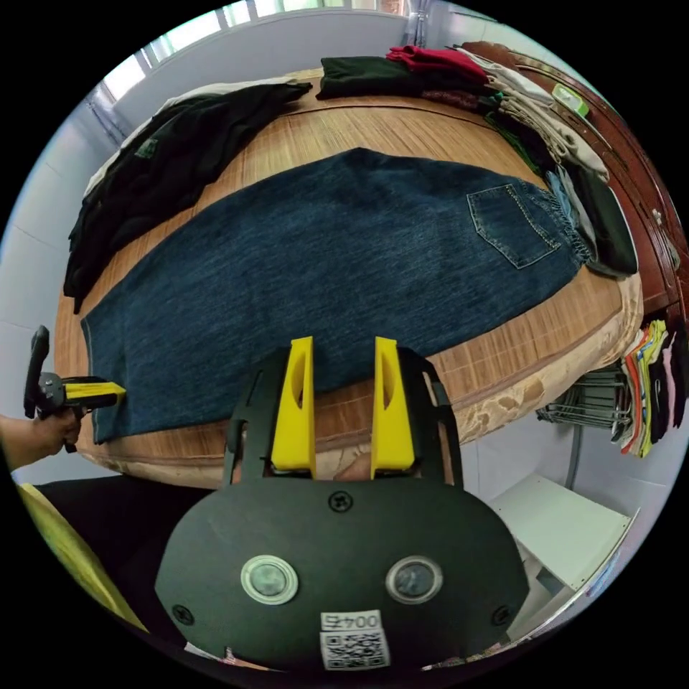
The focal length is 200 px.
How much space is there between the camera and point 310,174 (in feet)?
0.68

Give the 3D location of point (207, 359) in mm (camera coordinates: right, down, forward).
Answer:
(-153, 11, 196)

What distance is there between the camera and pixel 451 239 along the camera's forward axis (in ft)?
0.65

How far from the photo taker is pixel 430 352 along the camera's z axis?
186 millimetres

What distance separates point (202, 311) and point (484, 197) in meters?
0.43

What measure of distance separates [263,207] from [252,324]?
0.16 metres

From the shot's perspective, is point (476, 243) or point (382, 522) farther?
point (476, 243)

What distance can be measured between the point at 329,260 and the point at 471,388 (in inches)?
8.21

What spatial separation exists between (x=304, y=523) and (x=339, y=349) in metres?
0.16

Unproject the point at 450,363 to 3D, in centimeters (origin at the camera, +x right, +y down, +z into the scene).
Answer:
(11.3, 1.4, 19.0)

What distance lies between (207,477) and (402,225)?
1.313 ft

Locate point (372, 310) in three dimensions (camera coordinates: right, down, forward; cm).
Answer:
(3.2, -4.0, 19.9)

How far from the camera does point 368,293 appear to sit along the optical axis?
202 mm

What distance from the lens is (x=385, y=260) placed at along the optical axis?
20.5 cm

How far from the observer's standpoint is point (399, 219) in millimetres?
209

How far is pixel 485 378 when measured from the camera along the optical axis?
0.616ft

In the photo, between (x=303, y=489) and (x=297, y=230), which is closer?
(x=303, y=489)

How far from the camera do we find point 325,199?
217 millimetres

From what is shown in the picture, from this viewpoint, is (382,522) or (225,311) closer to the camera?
(382,522)

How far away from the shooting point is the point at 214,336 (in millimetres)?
199

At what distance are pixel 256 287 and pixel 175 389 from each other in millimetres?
161
